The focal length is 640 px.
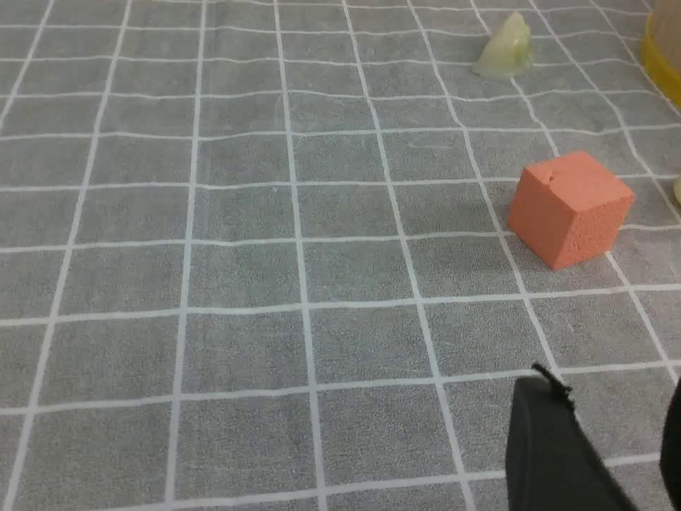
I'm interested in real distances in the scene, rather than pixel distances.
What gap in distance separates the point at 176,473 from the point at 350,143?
20.2 cm

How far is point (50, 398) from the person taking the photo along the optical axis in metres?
0.23

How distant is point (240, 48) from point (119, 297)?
0.21 meters

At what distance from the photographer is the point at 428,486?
21.3cm

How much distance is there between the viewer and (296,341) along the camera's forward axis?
0.25m

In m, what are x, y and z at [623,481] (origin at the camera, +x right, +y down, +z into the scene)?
(0.098, 0.078, 0.218)

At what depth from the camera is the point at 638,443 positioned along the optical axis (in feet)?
0.75

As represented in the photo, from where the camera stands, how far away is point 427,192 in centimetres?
32.5

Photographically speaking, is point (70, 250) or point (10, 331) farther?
point (70, 250)

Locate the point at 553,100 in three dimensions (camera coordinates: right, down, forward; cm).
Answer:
(13.4, -9.8, 40.0)

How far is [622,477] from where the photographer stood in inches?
8.63

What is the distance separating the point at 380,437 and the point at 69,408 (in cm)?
10.8

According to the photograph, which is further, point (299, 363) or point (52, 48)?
point (52, 48)

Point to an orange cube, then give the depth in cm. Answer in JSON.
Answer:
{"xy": [572, 206], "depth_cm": 26.8}

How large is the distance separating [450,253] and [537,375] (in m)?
0.07

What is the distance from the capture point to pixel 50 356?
0.24 meters

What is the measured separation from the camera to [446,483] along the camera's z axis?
213 millimetres

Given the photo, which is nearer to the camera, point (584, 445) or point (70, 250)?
point (584, 445)
